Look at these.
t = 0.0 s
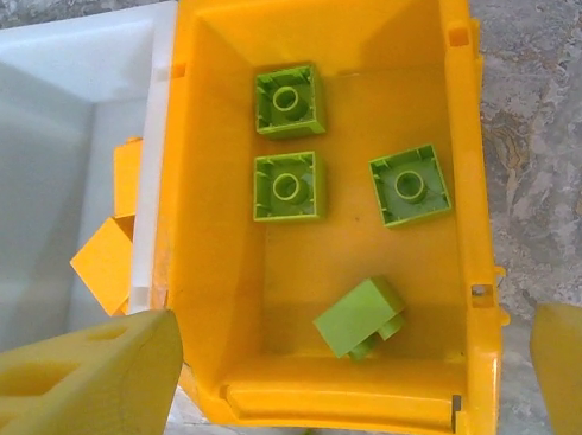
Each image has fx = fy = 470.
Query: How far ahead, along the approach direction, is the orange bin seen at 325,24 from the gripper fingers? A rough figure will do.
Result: 5 inches
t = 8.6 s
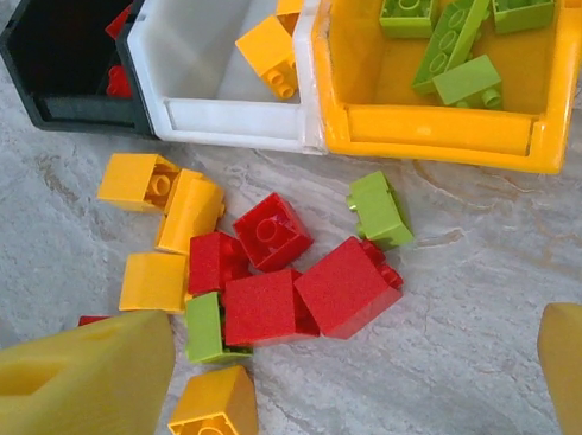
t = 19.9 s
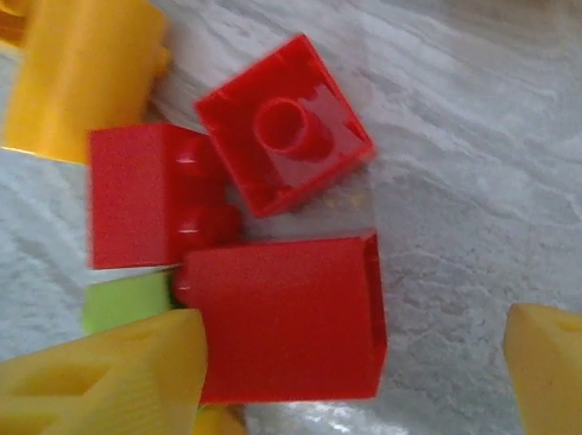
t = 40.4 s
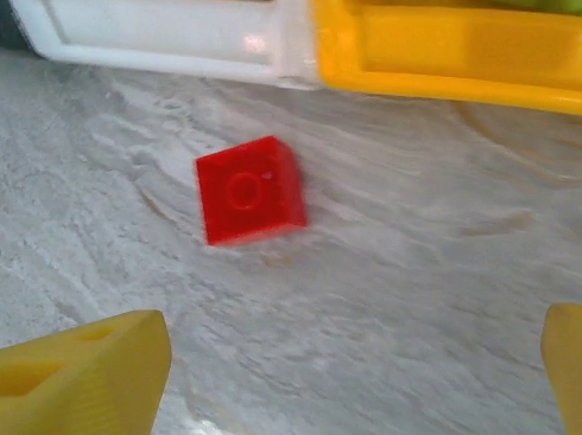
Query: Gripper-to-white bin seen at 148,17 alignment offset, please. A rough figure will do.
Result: left by 3 inches and up by 2 inches
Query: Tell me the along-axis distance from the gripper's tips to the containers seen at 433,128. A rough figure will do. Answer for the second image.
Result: 6 inches
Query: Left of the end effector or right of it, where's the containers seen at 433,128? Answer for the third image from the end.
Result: right
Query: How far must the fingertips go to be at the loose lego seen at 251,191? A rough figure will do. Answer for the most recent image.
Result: 3 inches
